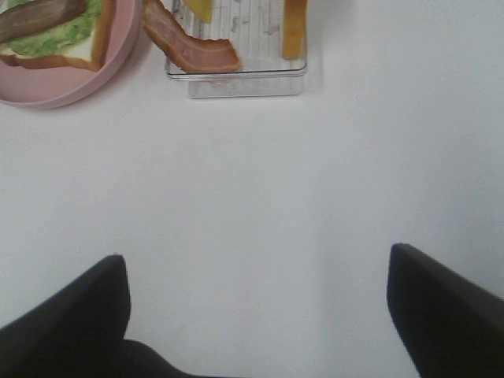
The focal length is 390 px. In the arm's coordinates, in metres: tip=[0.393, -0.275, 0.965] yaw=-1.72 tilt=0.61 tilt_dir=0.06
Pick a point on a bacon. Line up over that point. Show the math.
Bacon: at (197, 55)
Spot straight below the gripper: (283, 270)
Gap right in the picture: about -0.082 m
Gap up in the picture: about 0.207 m
Picture right, in the arm's axes = (cos(yaw), sin(yaw)) = (cos(-1.72), sin(-1.72)) = (-0.149, -0.989)
Picture up, in the arm's axes = (-sin(yaw), cos(yaw)) = (0.989, -0.149)
Move = gap right * picture right + gap up * picture up = -0.082 * (-0.149, -0.989) + 0.207 * (0.989, -0.149) = (0.217, 0.050) m
Goal = tip + move = (0.393, -0.275) + (0.217, 0.050) = (0.610, -0.225) m
Length of the move = sqrt(0.217^2 + 0.050^2) = 0.223 m
Lined up to begin with (within 0.02 m)? 0.223 >= 0.02, so no
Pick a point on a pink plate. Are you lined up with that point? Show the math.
Pink plate: at (48, 88)
Spot straight below the gripper: (283, 270)
Gap right in the picture: about -0.253 m
Gap up in the picture: about 0.192 m
Picture right, in the arm's axes = (cos(yaw), sin(yaw)) = (cos(-1.72), sin(-1.72)) = (-0.149, -0.989)
Picture up, in the arm's axes = (-sin(yaw), cos(yaw)) = (0.989, -0.149)
Move = gap right * picture right + gap up * picture up = -0.253 * (-0.149, -0.989) + 0.192 * (0.989, -0.149) = (0.228, 0.222) m
Goal = tip + move = (0.393, -0.275) + (0.228, 0.222) = (0.621, -0.053) m
Length of the move = sqrt(0.228^2 + 0.222^2) = 0.318 m
Lined up (within 0.02 m)? 0.318 >= 0.02, so no
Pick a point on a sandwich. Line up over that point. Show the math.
Sandwich: at (75, 42)
Spot straight below the gripper: (283, 270)
Gap right in the picture: about -0.216 m
Gap up in the picture: about 0.234 m
Picture right, in the arm's axes = (cos(yaw), sin(yaw)) = (cos(-1.72), sin(-1.72)) = (-0.149, -0.989)
Picture up, in the arm's axes = (-sin(yaw), cos(yaw)) = (0.989, -0.149)
Move = gap right * picture right + gap up * picture up = -0.216 * (-0.149, -0.989) + 0.234 * (0.989, -0.149) = (0.264, 0.179) m
Goal = tip + move = (0.393, -0.275) + (0.264, 0.179) = (0.657, -0.096) m
Length of the move = sqrt(0.264^2 + 0.179^2) = 0.319 m
Lined up to begin with (within 0.02 m)? 0.319 >= 0.02, so no
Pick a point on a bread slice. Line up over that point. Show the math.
Bread slice: at (87, 55)
Spot straight below the gripper: (283, 270)
Gap right in the picture: about -0.203 m
Gap up in the picture: about 0.219 m
Picture right, in the arm's axes = (cos(yaw), sin(yaw)) = (cos(-1.72), sin(-1.72)) = (-0.149, -0.989)
Picture up, in the arm's axes = (-sin(yaw), cos(yaw)) = (0.989, -0.149)
Move = gap right * picture right + gap up * picture up = -0.203 * (-0.149, -0.989) + 0.219 * (0.989, -0.149) = (0.247, 0.168) m
Goal = tip + move = (0.393, -0.275) + (0.247, 0.168) = (0.640, -0.107) m
Length of the move = sqrt(0.247^2 + 0.168^2) = 0.299 m
Lined up to begin with (within 0.02 m)? 0.299 >= 0.02, so no
